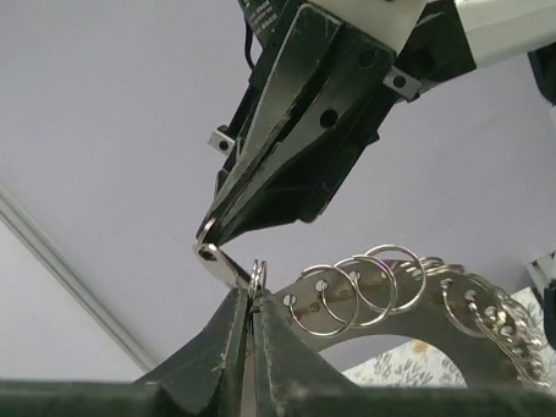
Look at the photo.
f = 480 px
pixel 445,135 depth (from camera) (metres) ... 0.743
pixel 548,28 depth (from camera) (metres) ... 0.439
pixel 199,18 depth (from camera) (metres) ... 0.745
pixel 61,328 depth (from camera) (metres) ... 0.883
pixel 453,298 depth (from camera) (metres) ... 0.159
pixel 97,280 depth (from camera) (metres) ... 0.955
